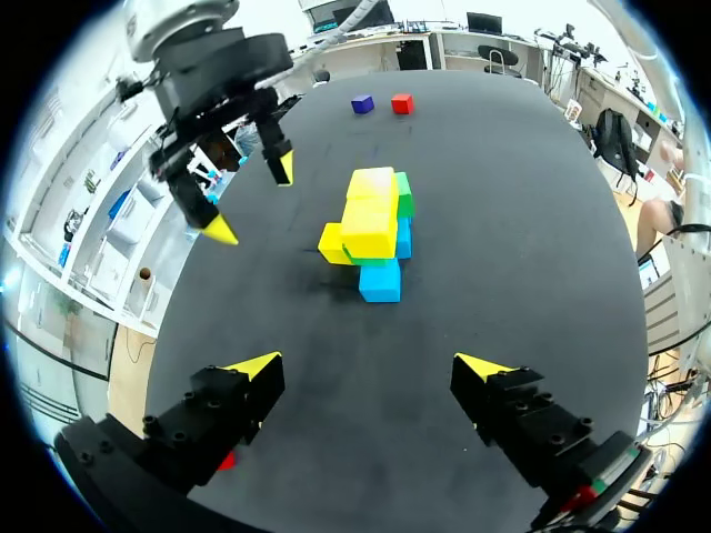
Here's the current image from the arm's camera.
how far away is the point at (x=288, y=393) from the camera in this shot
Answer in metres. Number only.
0.190
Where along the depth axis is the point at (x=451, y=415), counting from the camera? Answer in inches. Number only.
6.0
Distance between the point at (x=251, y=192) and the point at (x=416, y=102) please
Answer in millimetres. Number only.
357
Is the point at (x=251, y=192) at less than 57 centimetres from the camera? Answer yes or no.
Yes.
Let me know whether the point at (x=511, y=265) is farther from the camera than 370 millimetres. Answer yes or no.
No.
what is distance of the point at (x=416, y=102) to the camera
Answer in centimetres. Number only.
37.0
